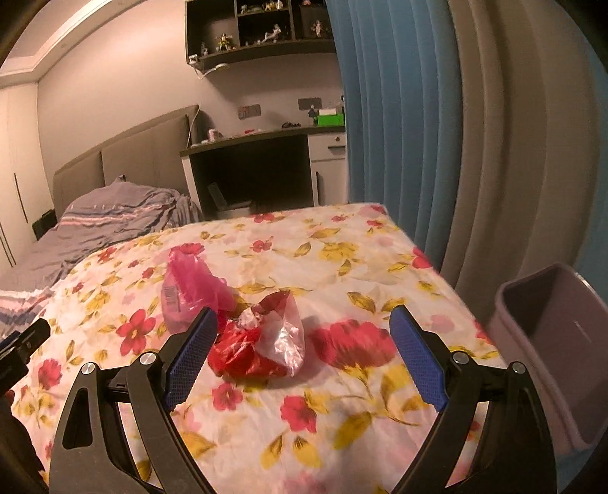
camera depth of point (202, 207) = 131.2 centimeters
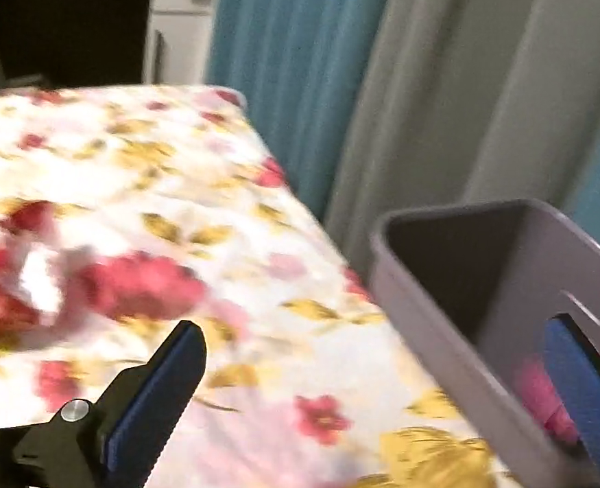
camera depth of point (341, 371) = 23.3 centimeters
